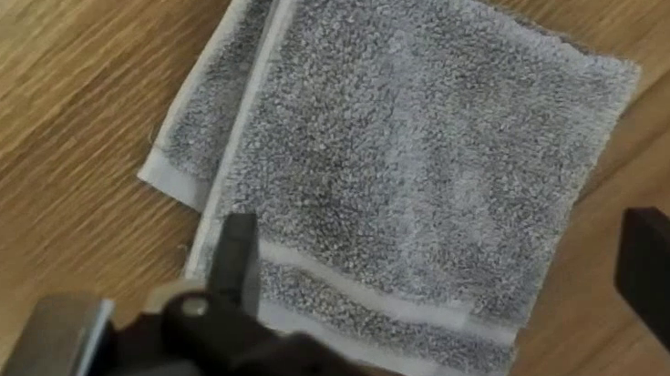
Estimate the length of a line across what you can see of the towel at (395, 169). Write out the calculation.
Real span ≈ 19.0 cm
Edge pixels: (189, 76), (556, 242)
Span in the image = √((556 − 189)² + (242 − 76)²) = 403 px
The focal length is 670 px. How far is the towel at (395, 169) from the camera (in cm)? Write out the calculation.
Depth = focal length × real span / span in the image = 670 × 19.0 / 403 = 31.6 cm
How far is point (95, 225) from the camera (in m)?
0.297
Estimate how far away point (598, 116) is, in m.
0.303
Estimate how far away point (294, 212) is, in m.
0.304
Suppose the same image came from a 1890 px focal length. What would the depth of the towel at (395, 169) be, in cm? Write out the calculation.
Depth = focal length × real span / span in the image = 1890 × 19.0 / 403 = 89.1 cm
